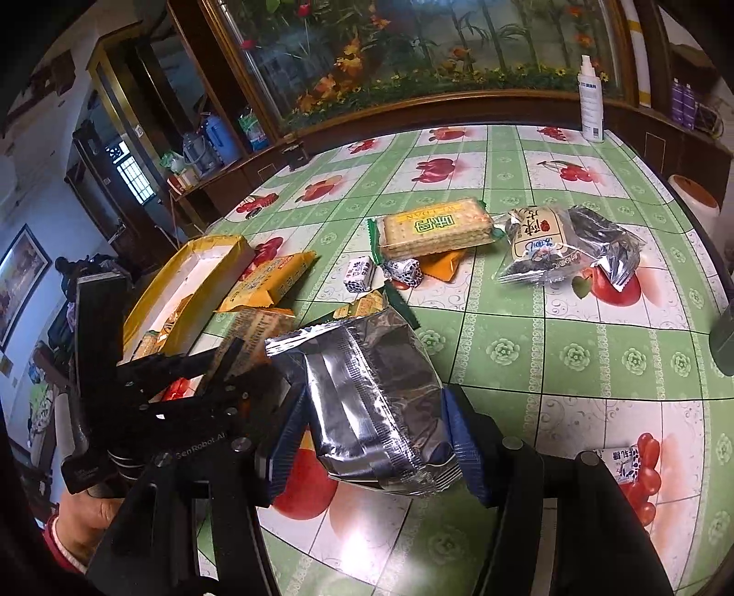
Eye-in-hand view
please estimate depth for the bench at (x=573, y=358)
14.9 cm.

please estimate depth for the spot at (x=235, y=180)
135.6 cm.

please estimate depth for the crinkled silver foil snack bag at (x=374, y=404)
10.5 cm.

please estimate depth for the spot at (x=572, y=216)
19.3 cm.

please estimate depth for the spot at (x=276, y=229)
40.5 cm.

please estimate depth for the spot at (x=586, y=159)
28.8 cm.

